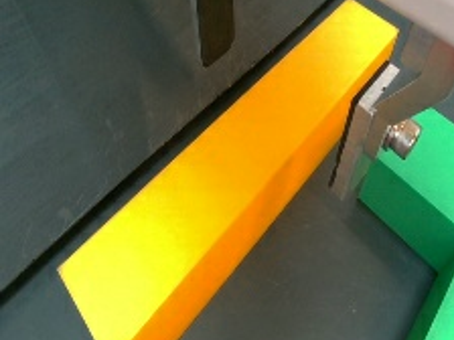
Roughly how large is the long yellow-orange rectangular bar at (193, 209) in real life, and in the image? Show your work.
True span ≈ 19.8 cm
Edge pixels: (93, 335), (359, 4)
Span in pixels = √((359 - 93)² + (335 - 4)²) = 425 px
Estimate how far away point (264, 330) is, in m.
0.148
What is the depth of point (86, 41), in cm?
16.0
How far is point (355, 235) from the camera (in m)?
0.171
